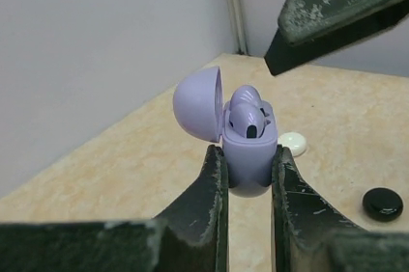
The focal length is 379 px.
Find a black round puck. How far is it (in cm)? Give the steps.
Position in the image: (383, 205)
Opposite edges: (362, 204), (403, 204)
Size in pixels = 403 - 362 = 41 px
Real size ≈ 4.8 cm
Distance = focal length * real size / size in pixels = 379 * 4.8 / 41 = 44.4 cm
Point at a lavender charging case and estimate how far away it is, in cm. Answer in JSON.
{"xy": [249, 151], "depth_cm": 12.9}
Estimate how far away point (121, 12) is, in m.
0.736
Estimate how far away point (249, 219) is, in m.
0.496
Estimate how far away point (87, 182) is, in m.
0.610
